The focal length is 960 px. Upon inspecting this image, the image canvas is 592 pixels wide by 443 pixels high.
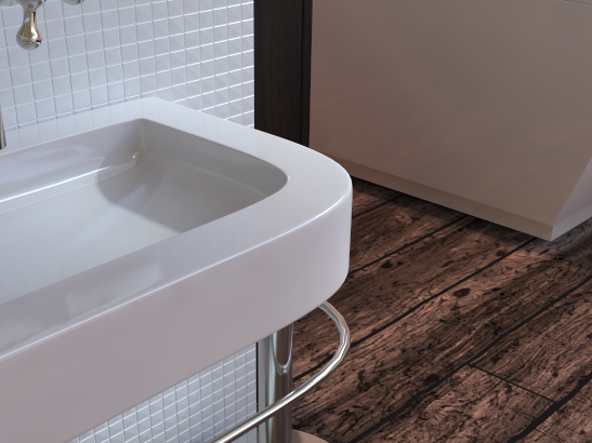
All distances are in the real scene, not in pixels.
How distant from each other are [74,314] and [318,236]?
0.71 feet

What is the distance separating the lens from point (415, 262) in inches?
92.3

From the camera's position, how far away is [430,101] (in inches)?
95.2

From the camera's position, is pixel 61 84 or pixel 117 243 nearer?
pixel 117 243

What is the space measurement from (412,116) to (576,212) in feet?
1.61

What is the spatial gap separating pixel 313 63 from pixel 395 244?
0.58m

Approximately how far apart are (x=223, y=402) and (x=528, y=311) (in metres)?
1.04

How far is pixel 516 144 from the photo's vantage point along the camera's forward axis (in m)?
2.29

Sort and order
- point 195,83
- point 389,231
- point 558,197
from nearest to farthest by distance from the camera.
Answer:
point 195,83, point 558,197, point 389,231

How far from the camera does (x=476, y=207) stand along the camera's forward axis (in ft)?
8.28

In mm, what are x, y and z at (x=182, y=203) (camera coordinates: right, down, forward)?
(-103, -16, 873)

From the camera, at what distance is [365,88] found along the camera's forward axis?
8.37 ft

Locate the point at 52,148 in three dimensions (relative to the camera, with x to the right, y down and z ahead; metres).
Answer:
(-0.22, -0.07, 0.87)

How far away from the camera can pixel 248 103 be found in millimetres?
1118

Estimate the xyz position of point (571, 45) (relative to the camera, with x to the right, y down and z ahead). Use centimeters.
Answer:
(60, -38, 209)

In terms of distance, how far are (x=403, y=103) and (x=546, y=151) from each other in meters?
0.42

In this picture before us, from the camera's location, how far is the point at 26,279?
0.76 meters

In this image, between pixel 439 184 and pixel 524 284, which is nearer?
pixel 524 284

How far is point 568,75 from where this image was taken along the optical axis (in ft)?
6.97

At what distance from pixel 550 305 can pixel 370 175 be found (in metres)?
0.76

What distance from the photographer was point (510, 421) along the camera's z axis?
1757mm

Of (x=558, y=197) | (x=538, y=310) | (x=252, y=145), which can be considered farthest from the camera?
(x=558, y=197)

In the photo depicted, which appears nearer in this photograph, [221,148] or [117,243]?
[117,243]
